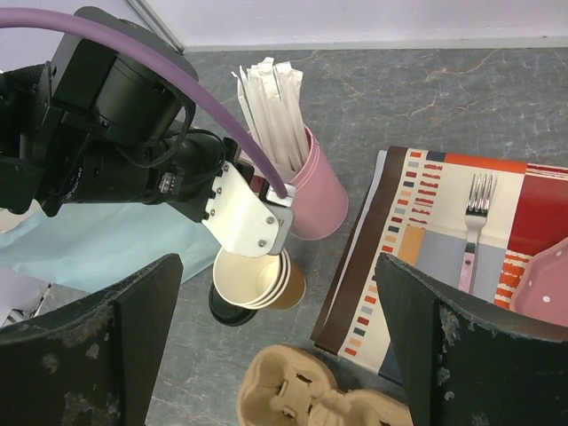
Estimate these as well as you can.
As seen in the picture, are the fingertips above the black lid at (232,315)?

yes

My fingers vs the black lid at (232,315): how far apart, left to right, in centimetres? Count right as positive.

-7.0

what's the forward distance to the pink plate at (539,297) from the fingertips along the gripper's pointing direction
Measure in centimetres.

8.5

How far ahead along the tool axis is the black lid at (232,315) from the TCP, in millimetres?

133

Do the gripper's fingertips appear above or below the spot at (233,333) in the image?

above

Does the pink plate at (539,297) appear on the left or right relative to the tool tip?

right

